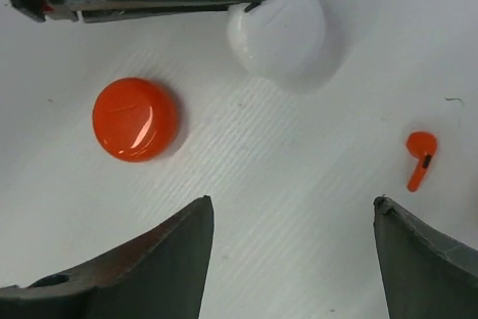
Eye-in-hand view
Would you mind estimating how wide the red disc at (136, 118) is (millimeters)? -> Around 48 mm
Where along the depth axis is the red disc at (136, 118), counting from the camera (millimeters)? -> Around 223 mm
